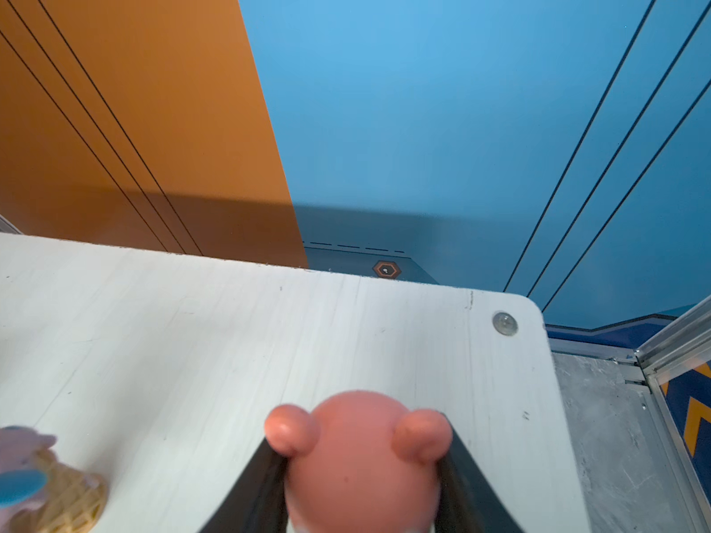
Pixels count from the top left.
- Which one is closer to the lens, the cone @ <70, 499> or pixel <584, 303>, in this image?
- the cone @ <70, 499>
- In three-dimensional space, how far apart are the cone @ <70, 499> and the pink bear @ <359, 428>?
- around 4.6 inches
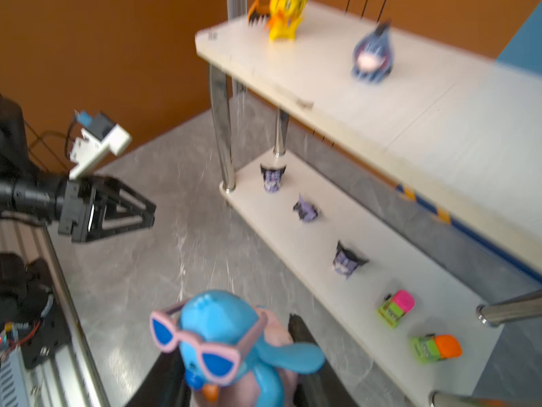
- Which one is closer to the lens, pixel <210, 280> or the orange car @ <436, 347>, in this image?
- the orange car @ <436, 347>
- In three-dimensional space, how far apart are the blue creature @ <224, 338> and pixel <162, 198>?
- around 22.2 inches
